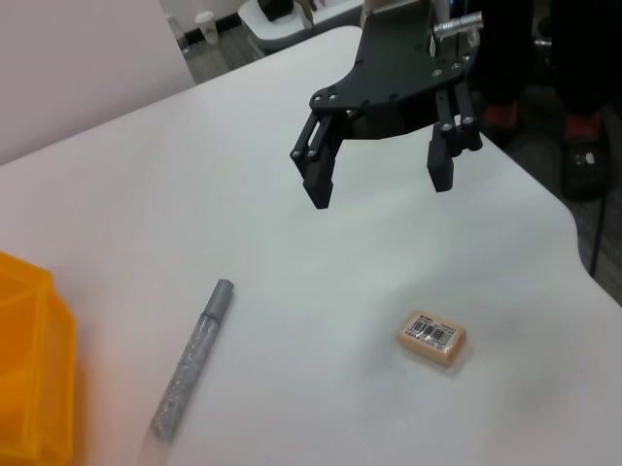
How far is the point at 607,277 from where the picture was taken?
1.106 metres

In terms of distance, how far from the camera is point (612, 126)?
135.1cm

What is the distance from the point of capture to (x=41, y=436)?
298 mm

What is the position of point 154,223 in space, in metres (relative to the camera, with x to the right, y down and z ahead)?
(-0.127, -0.010, 0.501)

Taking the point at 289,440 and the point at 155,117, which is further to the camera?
the point at 155,117

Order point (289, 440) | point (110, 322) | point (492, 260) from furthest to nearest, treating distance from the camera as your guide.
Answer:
point (110, 322) → point (492, 260) → point (289, 440)

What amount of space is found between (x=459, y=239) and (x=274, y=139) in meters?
0.218

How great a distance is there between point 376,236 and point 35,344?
22.7 cm

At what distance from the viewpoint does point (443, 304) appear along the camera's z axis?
14.21 inches

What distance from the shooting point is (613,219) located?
1.193 metres

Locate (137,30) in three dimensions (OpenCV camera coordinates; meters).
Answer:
(-0.178, -0.219, 0.637)

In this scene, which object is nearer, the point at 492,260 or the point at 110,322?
the point at 492,260

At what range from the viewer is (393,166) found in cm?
47.0

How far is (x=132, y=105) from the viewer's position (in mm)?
674

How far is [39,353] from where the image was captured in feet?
1.106

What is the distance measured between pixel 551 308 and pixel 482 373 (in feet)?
0.191

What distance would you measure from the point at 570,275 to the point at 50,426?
0.301 meters

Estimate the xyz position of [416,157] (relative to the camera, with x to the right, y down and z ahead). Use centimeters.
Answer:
(8.9, -6.2, 47.0)

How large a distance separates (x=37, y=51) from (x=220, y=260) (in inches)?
13.42

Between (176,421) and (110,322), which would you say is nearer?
(176,421)

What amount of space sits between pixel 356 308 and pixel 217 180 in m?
0.206

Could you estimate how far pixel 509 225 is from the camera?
392mm

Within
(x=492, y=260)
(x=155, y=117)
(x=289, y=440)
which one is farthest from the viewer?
(x=155, y=117)
